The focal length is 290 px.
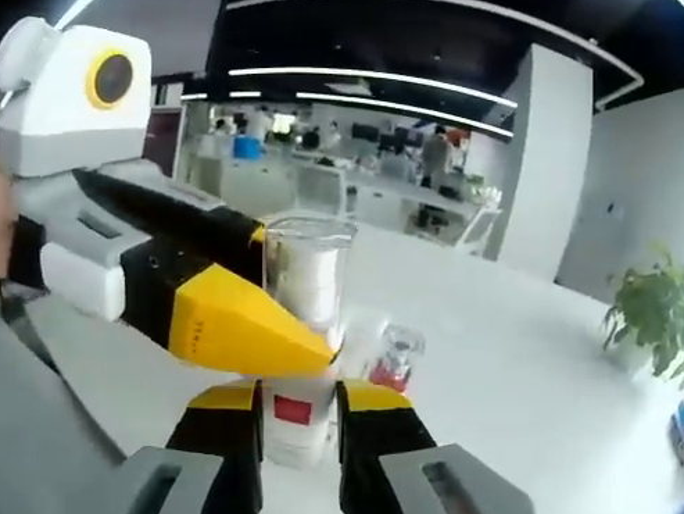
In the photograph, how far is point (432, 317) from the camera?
0.632 m

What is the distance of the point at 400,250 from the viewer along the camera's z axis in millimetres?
1031

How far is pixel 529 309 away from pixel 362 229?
0.710 metres

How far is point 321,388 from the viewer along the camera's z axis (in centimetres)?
10.2

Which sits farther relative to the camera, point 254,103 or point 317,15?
point 254,103

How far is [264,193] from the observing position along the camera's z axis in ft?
9.162

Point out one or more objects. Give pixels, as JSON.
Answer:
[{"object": "small glass bottle", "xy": [394, 357]}]

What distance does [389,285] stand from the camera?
2.449 feet

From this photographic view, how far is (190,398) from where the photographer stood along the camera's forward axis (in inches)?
12.29

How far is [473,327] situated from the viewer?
2.032 feet

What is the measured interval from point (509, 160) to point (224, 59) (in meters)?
4.539

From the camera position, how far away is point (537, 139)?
2141mm

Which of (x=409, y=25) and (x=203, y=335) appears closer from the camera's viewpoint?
(x=203, y=335)

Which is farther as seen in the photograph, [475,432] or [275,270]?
[475,432]

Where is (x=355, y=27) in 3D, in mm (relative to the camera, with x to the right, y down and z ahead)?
(288, -2865, 2881)

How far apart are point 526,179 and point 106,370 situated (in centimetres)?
301.0

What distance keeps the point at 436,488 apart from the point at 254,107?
19.031ft

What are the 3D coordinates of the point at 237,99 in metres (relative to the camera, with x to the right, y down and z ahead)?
(-1.893, -3.019, 4.783)
